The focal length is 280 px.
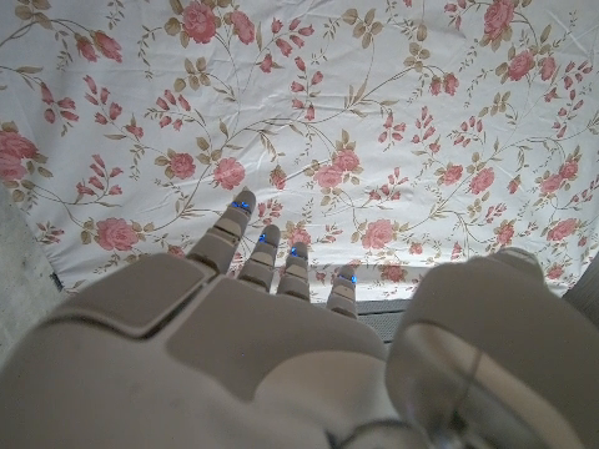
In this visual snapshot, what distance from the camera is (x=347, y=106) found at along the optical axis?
529 millimetres

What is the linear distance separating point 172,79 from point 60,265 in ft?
1.51

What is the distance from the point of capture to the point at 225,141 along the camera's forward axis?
0.53 metres

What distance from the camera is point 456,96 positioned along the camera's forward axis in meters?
0.55

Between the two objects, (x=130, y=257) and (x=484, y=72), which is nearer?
(x=484, y=72)

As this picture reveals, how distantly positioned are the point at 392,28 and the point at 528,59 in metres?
0.29

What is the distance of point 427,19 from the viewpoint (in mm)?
474

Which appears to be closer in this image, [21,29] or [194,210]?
[21,29]

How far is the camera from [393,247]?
2.348 feet

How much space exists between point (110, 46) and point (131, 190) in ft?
0.74

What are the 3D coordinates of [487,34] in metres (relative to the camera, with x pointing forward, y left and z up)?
(0.499, -0.340, 0.317)

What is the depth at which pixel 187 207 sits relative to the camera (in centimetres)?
59.1

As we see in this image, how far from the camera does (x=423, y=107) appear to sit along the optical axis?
55.0 centimetres

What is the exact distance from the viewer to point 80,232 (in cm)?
58.8

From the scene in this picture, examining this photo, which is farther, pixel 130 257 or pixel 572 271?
pixel 572 271

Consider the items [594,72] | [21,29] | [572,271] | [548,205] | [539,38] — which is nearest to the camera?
[21,29]

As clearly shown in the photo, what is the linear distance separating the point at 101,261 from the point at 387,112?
2.218 feet

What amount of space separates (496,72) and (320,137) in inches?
14.24

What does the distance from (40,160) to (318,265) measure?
59.4 cm

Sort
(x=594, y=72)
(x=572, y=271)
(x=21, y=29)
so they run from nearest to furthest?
1. (x=21, y=29)
2. (x=594, y=72)
3. (x=572, y=271)

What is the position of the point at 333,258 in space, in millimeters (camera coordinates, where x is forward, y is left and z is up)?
(714, -91, -83)

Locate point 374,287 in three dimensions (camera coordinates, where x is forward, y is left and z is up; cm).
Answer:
(78.2, -21.8, -16.8)

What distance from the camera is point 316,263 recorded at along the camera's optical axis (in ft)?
2.39
